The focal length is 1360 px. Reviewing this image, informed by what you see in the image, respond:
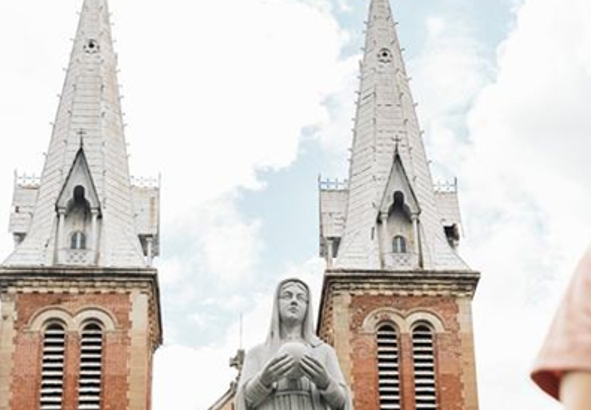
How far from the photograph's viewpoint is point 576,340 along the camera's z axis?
1.33 m

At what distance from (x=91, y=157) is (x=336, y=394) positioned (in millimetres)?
28662

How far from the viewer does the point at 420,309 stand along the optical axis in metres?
34.0

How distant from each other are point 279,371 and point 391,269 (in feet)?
85.2

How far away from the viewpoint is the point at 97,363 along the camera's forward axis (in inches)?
1310

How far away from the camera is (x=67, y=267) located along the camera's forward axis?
34.1m

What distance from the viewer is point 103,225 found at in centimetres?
3533

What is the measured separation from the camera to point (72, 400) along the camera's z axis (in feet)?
108

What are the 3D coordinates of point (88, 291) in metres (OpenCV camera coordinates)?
(-5.05, 2.14, 33.98)

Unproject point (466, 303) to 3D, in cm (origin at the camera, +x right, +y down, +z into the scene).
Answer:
(431, 249, 3411)

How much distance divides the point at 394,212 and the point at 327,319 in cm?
341

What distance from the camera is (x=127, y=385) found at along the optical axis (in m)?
32.9

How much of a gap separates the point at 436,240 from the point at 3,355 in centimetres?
1122

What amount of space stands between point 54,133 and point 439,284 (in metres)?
11.6

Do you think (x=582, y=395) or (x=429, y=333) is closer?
(x=582, y=395)

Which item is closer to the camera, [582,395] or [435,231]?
[582,395]

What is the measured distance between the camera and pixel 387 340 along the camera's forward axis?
33779 millimetres

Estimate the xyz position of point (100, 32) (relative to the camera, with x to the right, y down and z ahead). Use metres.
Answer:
(-5.61, -5.00, 40.47)

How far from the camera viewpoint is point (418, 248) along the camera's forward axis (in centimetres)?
3528

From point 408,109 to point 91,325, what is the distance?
10.9 meters
